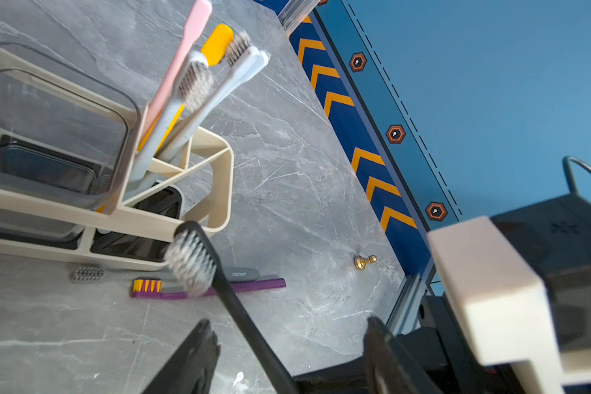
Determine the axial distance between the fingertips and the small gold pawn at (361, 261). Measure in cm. Roughly 31.8 centimetres
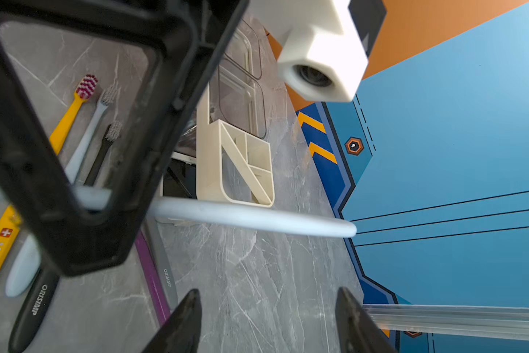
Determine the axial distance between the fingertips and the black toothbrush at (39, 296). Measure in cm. Roughly 5.7 centimetres
